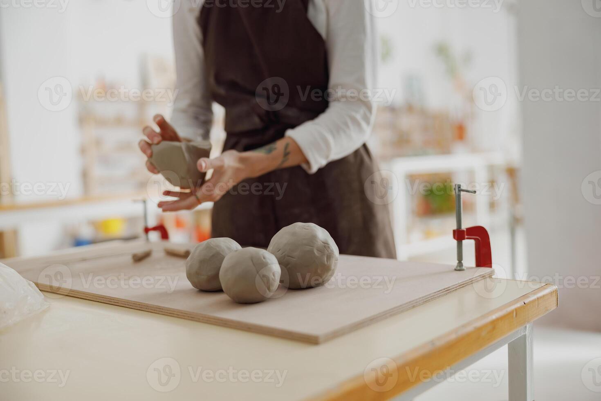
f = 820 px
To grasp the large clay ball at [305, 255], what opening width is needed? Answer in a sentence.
For the large clay ball at [305, 255], the width is 0.10 m.

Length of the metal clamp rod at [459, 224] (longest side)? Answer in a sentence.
Taking its longest dimension, the metal clamp rod at [459, 224] measures about 0.15 m.

